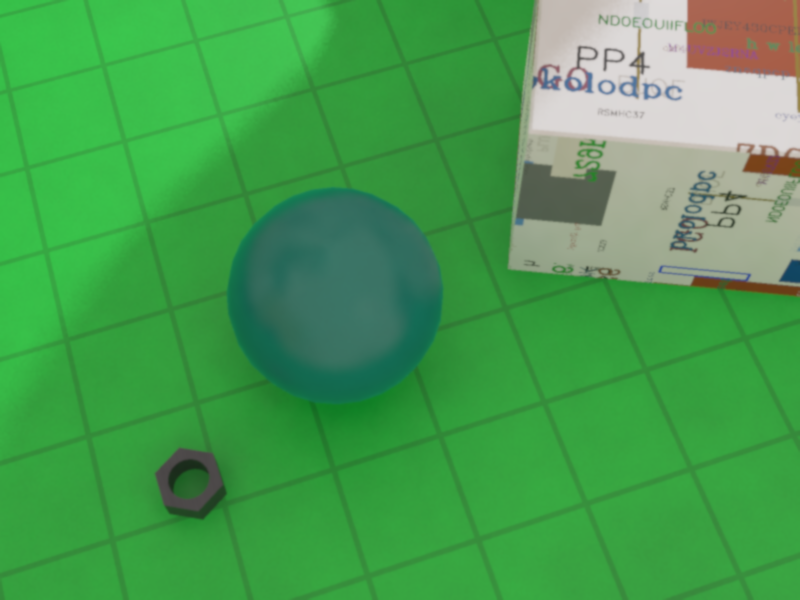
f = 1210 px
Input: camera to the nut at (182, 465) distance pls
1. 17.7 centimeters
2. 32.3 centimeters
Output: 2
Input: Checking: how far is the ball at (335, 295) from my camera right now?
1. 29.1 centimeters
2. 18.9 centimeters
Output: 1
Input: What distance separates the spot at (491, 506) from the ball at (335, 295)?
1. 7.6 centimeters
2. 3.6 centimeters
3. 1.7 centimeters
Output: 1
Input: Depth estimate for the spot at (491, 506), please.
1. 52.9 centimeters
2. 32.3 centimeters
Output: 2
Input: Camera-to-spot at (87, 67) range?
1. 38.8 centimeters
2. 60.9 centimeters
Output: 1
